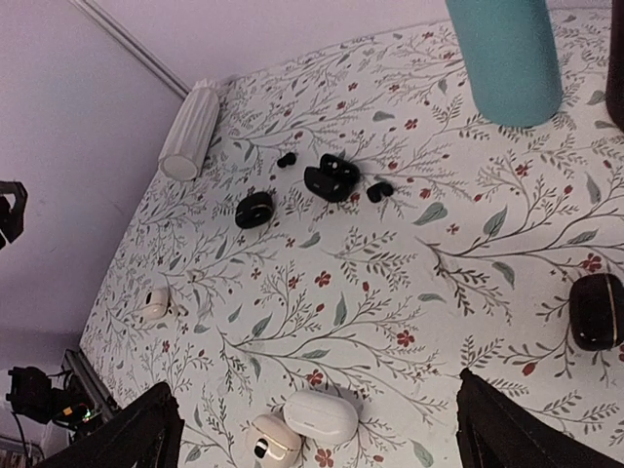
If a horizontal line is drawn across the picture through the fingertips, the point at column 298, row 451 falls below it.
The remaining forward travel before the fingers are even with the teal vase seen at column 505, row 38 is 18.1 centimetres.
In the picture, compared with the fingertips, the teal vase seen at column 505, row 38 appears higher.
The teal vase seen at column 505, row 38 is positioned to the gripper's right.
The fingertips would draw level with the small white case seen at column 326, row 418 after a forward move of 8.6 centimetres.
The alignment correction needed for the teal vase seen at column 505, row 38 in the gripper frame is 14.9 centimetres to the right and 13.9 centimetres up.
